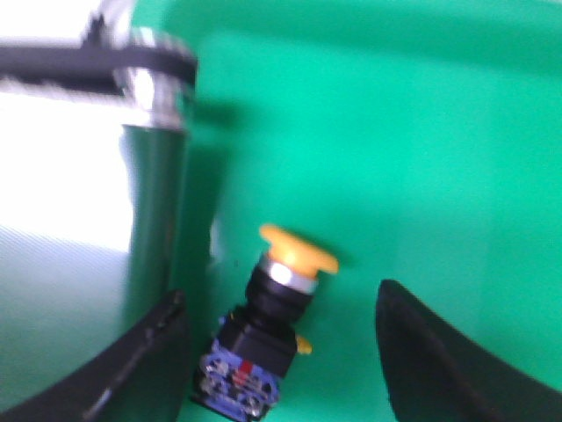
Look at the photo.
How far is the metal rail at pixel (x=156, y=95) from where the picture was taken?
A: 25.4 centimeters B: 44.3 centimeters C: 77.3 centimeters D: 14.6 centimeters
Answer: D
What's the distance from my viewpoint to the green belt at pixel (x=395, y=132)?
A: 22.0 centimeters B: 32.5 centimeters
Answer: A
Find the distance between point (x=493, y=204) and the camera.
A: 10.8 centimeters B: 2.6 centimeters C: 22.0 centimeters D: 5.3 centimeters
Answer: C
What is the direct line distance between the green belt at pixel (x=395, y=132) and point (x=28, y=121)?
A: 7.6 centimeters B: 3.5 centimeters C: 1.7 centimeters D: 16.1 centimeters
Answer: D
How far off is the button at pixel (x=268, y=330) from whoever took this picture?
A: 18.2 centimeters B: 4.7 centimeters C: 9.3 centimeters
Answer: A
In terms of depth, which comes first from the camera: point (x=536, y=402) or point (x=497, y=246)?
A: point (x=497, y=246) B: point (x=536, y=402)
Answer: B
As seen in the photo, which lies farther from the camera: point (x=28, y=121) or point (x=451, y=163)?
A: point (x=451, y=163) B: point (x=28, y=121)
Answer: A
